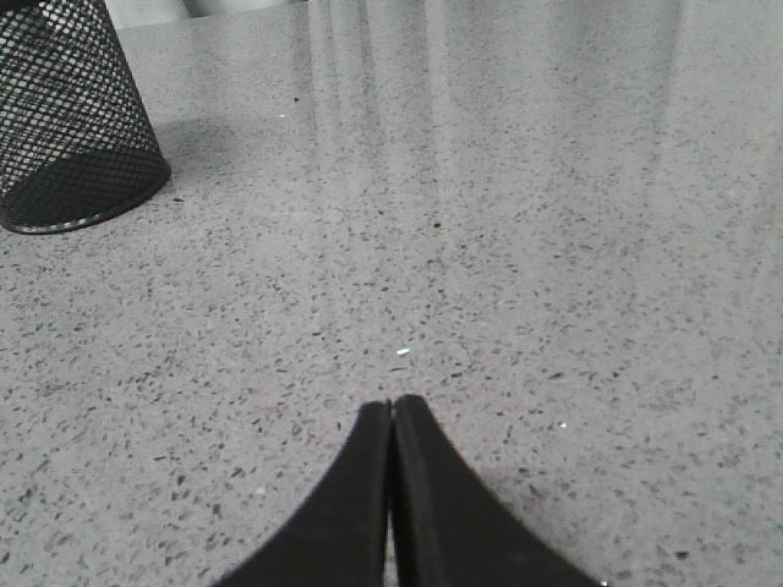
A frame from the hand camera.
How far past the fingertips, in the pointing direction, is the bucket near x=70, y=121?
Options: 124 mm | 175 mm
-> 175 mm
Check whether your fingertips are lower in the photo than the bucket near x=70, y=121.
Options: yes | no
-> yes
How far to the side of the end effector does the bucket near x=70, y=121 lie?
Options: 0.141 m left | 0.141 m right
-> 0.141 m left
